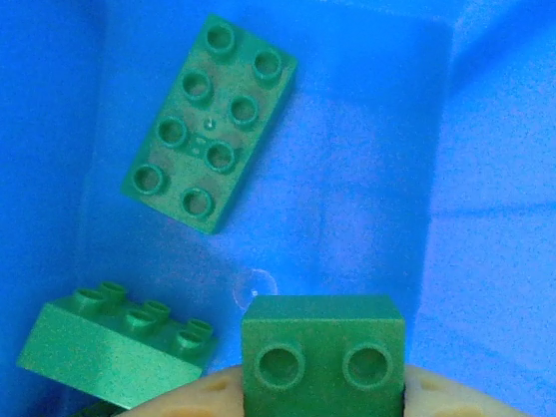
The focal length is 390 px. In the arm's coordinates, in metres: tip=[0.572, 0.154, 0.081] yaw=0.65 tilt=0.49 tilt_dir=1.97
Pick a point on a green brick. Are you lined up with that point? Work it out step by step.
Green brick: pixel (322, 356)
Where the gripper would land: (321, 388)
Offset right in the picture ≈ -0.003 m
Offset up in the picture ≈ 0.013 m
Picture right, in the arm's axes = (cos(yaw), sin(yaw)) = (cos(0.65), sin(0.65)) = (0.796, 0.605)
Picture up, in the arm's axes = (-sin(yaw), cos(yaw)) = (-0.605, 0.796)
Move = offset right * picture right + offset up * picture up = -0.003 * (0.796, 0.605) + 0.013 * (-0.605, 0.796) = (-0.010, 0.009) m
Target = tip + move = (0.572, 0.154) + (-0.010, 0.009) = (0.562, 0.163) m
Length of the move = sqrt((-0.010)^2 + 0.009^2) = 0.013 m
Lined up (within 0.02 m)? 0.013 < 0.02, so yes
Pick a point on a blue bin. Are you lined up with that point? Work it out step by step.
Blue bin: pixel (446, 167)
Where the gripper would land: (321, 388)
Offset right in the picture ≈ 0.053 m
Offset up in the picture ≈ 0.064 m
Picture right, in the arm's axes = (cos(yaw), sin(yaw)) = (cos(0.65), sin(0.65)) = (0.796, 0.605)
Picture up, in the arm's axes = (-sin(yaw), cos(yaw)) = (-0.605, 0.796)
Move = offset right * picture right + offset up * picture up = 0.053 * (0.796, 0.605) + 0.064 * (-0.605, 0.796) = (0.003, 0.083) m
Target = tip + move = (0.572, 0.154) + (0.003, 0.083) = (0.575, 0.237) m
Length of the move = sqrt(0.003^2 + 0.083^2) = 0.083 m
Lined up (within 0.02 m)? 0.083 >= 0.02, so no
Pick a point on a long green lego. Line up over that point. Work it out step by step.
Long green lego: pixel (234, 82)
Where the gripper would land: (321, 388)
Offset right in the picture ≈ -0.022 m
Offset up in the picture ≈ 0.086 m
Picture right, in the arm's axes = (cos(yaw), sin(yaw)) = (cos(0.65), sin(0.65)) = (0.796, 0.605)
Picture up, in the arm's axes = (-sin(yaw), cos(yaw)) = (-0.605, 0.796)
Move = offset right * picture right + offset up * picture up = -0.022 * (0.796, 0.605) + 0.086 * (-0.605, 0.796) = (-0.070, 0.055) m
Target = tip + move = (0.572, 0.154) + (-0.070, 0.055) = (0.502, 0.209) m
Length of the move = sqrt((-0.070)^2 + 0.055^2) = 0.089 m
Lined up already (within 0.02 m)? 0.089 >= 0.02, so no
